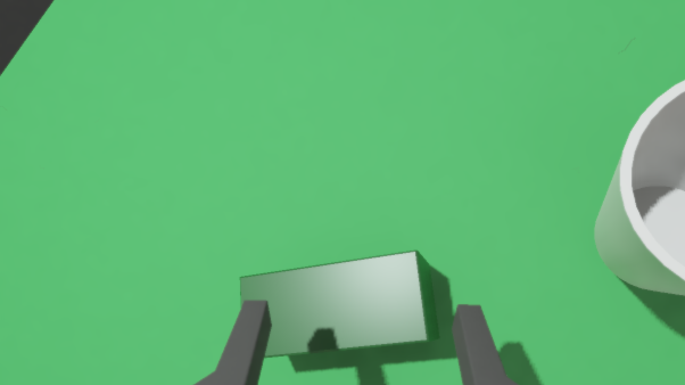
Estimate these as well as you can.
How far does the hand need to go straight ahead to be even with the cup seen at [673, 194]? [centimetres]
7
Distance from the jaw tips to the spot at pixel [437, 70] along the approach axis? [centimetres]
15
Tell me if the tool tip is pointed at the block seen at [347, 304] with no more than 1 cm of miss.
no
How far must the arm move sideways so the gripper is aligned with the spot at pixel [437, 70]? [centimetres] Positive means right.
4
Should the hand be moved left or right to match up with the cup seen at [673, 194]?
right
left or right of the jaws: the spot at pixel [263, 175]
left
